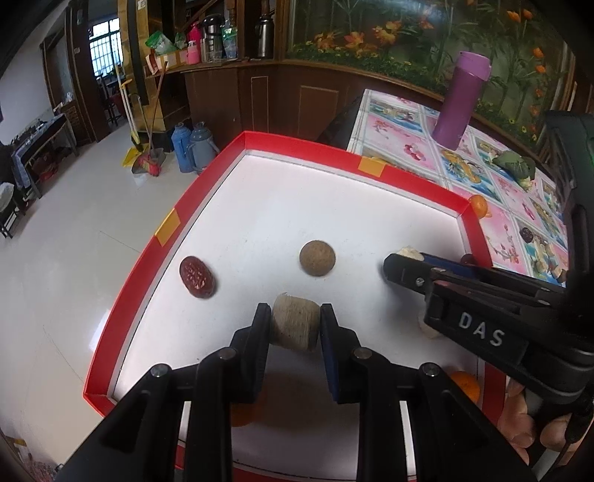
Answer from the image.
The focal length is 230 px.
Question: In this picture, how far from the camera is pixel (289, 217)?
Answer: Approximately 18.0 cm.

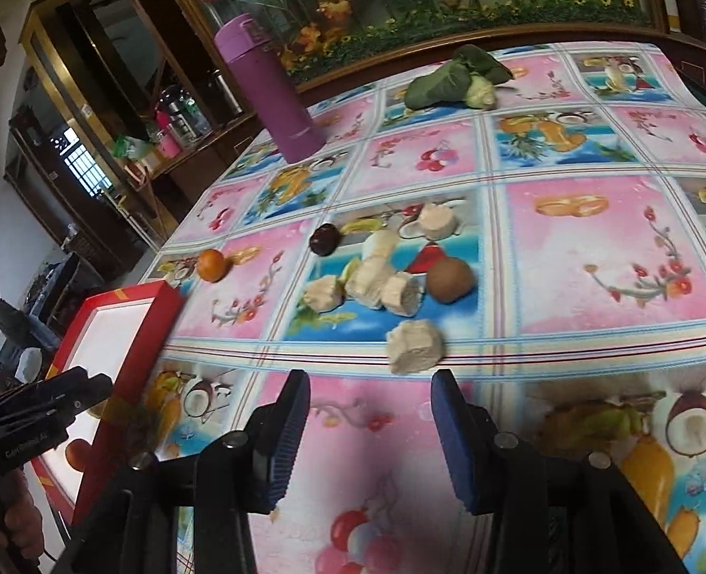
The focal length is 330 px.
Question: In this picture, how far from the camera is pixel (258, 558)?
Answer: Approximately 11.4 cm.

